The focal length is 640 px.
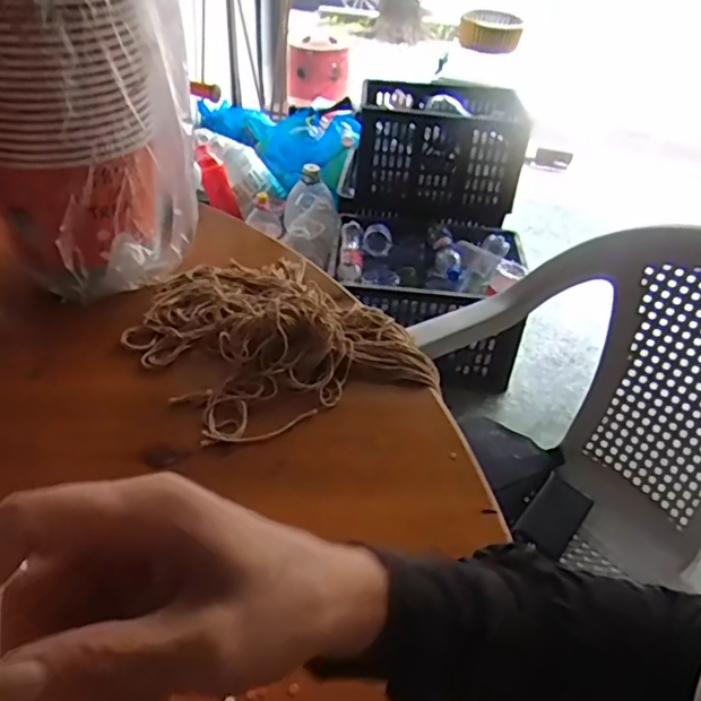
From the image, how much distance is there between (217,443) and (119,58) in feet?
1.00

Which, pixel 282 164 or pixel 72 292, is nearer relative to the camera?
pixel 72 292

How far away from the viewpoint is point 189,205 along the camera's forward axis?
584 mm

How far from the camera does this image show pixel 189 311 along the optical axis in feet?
1.91

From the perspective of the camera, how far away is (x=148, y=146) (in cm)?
55.5

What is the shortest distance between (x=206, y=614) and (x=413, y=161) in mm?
1588

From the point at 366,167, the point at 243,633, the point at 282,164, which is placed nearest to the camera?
the point at 243,633

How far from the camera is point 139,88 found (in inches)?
20.65

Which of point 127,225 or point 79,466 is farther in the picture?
point 127,225

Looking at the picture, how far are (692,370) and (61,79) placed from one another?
78.9 cm

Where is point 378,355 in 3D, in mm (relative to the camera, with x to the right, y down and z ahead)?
(24, 4, 550)

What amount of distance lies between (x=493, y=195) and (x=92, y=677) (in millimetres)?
1710

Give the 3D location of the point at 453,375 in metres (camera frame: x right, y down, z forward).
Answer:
(0.265, 0.065, 1.638)

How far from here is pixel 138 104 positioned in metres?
0.53

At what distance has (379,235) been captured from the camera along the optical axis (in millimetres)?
1606

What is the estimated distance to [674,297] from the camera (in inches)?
33.10

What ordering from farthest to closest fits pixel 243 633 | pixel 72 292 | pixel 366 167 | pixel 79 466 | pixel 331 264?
1. pixel 366 167
2. pixel 331 264
3. pixel 72 292
4. pixel 79 466
5. pixel 243 633

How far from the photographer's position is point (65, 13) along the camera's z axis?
0.45 meters

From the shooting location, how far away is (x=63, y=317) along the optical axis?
1.897 ft

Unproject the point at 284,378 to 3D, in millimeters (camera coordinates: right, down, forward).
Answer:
(-54, 23, 522)

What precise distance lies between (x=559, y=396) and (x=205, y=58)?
1.77m

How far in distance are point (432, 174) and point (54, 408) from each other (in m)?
1.36

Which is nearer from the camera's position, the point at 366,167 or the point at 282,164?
the point at 366,167
